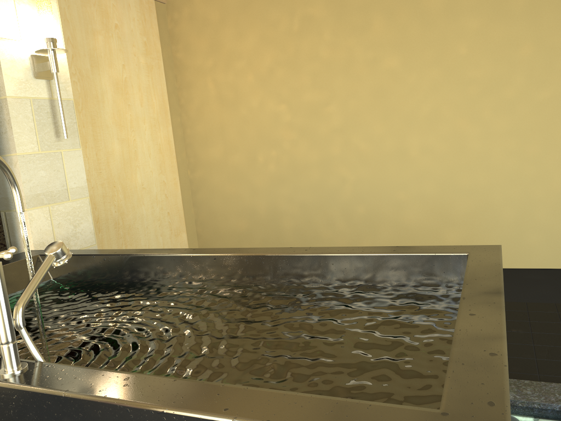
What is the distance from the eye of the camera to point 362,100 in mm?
3921

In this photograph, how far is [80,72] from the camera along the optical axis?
351 cm

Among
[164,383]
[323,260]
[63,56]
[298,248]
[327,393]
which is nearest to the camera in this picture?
[164,383]

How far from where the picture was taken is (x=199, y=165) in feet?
15.2

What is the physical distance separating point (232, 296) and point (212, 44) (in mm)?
3243

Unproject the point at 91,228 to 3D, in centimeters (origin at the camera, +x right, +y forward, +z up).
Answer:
(-121, 311, -17)

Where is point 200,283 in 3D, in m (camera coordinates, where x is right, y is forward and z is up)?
(-0.31, 1.89, -0.31)

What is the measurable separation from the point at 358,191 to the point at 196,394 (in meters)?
3.37

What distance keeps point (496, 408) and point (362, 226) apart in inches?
135

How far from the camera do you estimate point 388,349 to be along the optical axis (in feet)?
3.80

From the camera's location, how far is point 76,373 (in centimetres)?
95

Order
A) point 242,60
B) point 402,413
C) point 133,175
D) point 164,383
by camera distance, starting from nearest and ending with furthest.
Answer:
point 402,413
point 164,383
point 133,175
point 242,60

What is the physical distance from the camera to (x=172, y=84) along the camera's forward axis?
14.9 feet

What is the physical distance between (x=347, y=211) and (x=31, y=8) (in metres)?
2.68

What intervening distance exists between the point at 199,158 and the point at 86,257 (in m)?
2.58

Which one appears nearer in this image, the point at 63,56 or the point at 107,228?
the point at 63,56

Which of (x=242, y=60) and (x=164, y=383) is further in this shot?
(x=242, y=60)

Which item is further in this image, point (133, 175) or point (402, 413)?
point (133, 175)

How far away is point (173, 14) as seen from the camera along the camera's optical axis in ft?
14.7

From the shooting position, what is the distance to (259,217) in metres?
4.47

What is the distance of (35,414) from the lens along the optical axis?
0.91 m

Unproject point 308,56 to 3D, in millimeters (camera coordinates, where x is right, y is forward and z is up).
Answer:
(230, 4043, 1222)

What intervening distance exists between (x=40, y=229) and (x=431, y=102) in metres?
2.85
